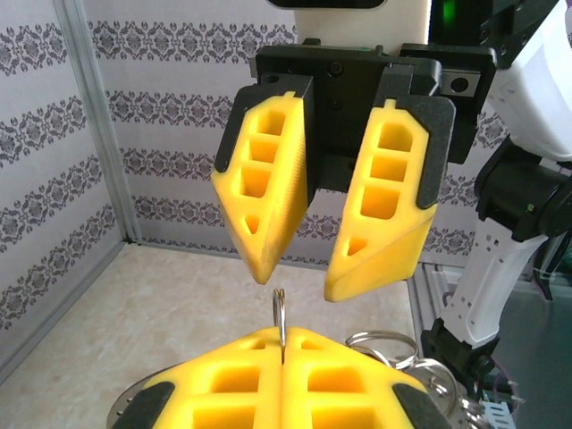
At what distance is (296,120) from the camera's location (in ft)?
0.41

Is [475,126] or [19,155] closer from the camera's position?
[475,126]

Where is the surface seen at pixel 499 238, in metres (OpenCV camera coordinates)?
(0.257, 0.024, 0.409)

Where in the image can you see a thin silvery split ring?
(281, 315)

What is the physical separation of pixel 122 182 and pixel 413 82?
892 millimetres

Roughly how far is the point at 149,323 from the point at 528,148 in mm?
683

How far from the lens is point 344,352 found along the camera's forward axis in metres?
0.08

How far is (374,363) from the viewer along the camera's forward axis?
72mm

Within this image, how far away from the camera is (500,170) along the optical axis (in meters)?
0.38

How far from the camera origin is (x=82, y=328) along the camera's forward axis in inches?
27.14

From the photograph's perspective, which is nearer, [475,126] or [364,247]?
[364,247]

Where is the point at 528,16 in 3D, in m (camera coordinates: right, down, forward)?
(0.145, -0.117, 0.203)

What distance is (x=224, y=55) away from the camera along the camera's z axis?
0.69 metres

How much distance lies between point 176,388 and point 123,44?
0.81m

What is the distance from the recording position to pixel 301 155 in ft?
0.44

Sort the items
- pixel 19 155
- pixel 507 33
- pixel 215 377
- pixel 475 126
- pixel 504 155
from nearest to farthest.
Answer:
pixel 215 377
pixel 475 126
pixel 507 33
pixel 504 155
pixel 19 155

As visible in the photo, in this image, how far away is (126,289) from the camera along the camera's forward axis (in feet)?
2.56

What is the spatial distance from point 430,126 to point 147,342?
0.68 metres
